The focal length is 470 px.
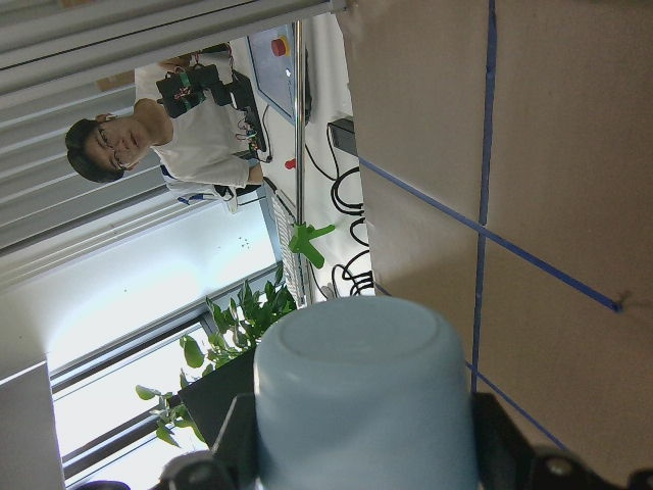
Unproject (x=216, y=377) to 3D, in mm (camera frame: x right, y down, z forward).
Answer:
(-224, 265, 953)

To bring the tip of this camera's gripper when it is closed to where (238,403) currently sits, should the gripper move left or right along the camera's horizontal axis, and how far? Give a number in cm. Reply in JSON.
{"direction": "left", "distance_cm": 3.9}

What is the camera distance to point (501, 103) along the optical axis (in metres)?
0.417

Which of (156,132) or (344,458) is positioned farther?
(156,132)

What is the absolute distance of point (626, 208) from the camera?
0.356 metres

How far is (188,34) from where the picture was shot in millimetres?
458

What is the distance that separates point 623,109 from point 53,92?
0.458 metres

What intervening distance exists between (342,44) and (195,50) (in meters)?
0.317

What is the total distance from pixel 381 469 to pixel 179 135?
1.511 meters

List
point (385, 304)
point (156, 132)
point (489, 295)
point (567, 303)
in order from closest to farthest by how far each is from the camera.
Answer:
point (385, 304) → point (567, 303) → point (489, 295) → point (156, 132)

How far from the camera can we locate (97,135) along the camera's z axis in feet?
4.307

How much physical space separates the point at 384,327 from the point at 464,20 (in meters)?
0.374

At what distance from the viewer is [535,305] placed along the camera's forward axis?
49.1 cm

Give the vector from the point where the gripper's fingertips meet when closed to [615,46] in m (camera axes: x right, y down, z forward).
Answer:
(0.179, -0.189, 0.153)

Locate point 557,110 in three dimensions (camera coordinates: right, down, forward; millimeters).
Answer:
(180, -105, 372)

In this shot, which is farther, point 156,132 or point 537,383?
point 156,132

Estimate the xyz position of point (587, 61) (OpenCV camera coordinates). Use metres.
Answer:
(0.183, -0.130, 0.334)

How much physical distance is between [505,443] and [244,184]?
1650 millimetres

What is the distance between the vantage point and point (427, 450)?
11.1cm

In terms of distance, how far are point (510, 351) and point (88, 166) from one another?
48.14 inches

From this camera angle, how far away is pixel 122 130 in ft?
4.416

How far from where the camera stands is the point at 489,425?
0.131m

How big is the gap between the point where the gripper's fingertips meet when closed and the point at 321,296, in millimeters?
1223

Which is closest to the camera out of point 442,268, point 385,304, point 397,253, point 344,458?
point 344,458

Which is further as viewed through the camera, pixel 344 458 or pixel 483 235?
pixel 483 235

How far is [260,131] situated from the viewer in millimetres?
1221

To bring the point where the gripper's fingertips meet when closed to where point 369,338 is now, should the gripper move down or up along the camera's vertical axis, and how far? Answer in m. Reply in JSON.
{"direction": "up", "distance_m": 0.034}
